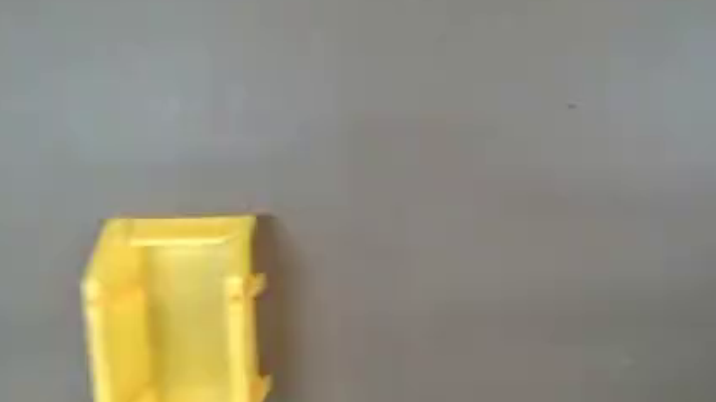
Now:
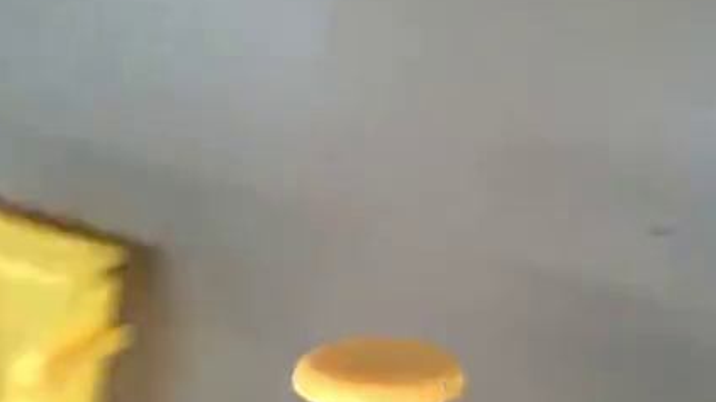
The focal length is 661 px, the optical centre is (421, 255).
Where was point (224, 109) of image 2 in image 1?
[292, 116]
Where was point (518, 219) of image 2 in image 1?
[483, 128]
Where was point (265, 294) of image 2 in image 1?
[345, 223]
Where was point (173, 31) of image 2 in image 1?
[250, 79]
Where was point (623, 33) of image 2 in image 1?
[507, 5]
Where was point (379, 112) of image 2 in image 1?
[384, 90]
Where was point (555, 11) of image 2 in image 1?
[467, 4]
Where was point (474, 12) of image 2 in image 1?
[422, 18]
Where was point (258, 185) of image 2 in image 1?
[324, 156]
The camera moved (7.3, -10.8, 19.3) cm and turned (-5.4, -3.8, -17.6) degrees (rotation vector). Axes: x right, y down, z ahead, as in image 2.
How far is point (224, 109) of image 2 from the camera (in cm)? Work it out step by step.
Match in image 1: (292, 116)
Lens distortion: small
Without the rotation = (292, 116) rotated by (5.4, 3.8, 17.6) degrees = (392, 25)
Shift in x = 392 - 224 = 168 px
Pixels from centre = 392 - 421 = -29 px
Depth = (focal length * move right - pixels from centre * move ahead) / shift = (661 * 7.3 - (-29) * 19.3) / 168 = (4825.3 - (-559.7)) / 168 = 5385 / 168 = 32.1 cm
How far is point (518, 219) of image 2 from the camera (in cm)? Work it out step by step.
Match in image 1: (483, 128)
Lens distortion: small
Without the rotation = (483, 128) rotated by (5.4, 3.8, 17.6) degrees = (575, 94)
Shift in y = 94 - 219 = -125 px
Pixels from centre = 94 - 255 = -161 px
Depth = (focal length * move down - pixels from centre * move ahead) / shift = (661 * (-10.8) - (-161) * 19.3) / (-125) = (-7138.8 - (-3107.3)) / (-125) = -4031.5 / (-125) = 32.3 cm
